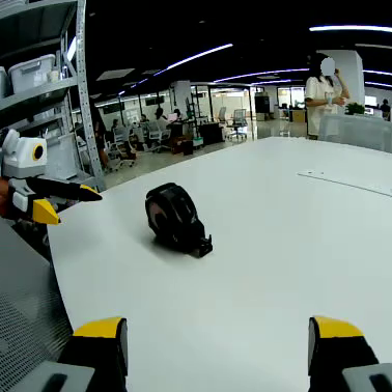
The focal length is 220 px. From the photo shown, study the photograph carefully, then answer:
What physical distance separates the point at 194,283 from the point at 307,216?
22.0 centimetres

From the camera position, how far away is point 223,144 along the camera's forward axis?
15.407 ft

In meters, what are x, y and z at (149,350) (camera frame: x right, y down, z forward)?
(-0.046, 0.137, 0.160)

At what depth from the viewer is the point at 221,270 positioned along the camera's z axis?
24.9cm

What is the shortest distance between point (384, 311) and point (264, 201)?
29.5cm

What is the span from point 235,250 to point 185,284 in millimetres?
85

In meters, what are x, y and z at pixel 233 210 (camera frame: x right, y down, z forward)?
(0.068, 0.025, 0.394)

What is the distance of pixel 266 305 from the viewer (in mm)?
189

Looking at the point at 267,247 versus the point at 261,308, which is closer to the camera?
the point at 261,308

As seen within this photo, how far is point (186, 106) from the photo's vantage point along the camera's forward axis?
5.52 m

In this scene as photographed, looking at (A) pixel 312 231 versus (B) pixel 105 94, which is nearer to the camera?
(A) pixel 312 231

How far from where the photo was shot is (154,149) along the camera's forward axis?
5.32m

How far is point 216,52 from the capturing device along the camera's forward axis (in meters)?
4.42

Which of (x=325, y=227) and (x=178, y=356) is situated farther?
(x=325, y=227)

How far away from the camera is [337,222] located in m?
0.30

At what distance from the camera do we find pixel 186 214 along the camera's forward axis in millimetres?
283

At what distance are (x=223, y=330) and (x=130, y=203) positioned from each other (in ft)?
1.30
